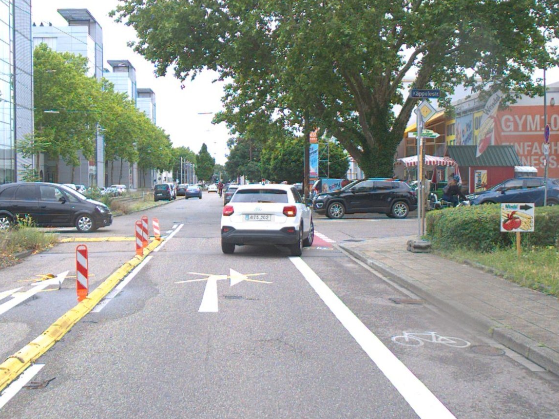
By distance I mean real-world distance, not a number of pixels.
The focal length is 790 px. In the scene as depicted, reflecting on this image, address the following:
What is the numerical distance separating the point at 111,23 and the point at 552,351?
113 feet

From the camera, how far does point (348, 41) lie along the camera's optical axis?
3212 cm

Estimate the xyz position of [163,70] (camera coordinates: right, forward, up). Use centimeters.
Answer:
(-559, 3736, 637)

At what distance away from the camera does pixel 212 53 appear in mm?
38878

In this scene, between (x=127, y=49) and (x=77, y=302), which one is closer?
(x=77, y=302)

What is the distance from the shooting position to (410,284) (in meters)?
12.6

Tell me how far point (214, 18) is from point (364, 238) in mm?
14822

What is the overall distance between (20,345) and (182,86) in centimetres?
3241

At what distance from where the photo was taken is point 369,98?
3923cm

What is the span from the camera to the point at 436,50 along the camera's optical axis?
1503 inches

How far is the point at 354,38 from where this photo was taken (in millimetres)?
31100

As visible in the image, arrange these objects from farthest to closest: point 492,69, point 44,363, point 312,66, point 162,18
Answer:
1. point 492,69
2. point 312,66
3. point 162,18
4. point 44,363

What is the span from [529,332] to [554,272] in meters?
4.53

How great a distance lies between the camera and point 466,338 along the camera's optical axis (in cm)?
851

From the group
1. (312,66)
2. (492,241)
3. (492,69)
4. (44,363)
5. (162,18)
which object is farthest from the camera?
(492,69)

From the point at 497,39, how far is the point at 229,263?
22.9m

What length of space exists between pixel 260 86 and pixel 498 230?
28.6m

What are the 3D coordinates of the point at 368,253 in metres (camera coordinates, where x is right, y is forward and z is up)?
(1.95, 17.48, -0.91)

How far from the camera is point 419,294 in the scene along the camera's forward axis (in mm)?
11970

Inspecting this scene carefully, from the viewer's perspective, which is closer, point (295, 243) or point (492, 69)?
point (295, 243)

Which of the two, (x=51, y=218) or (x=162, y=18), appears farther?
(x=162, y=18)

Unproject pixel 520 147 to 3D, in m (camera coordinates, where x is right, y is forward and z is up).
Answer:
(13.82, 46.12, 3.40)

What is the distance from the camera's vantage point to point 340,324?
9200mm
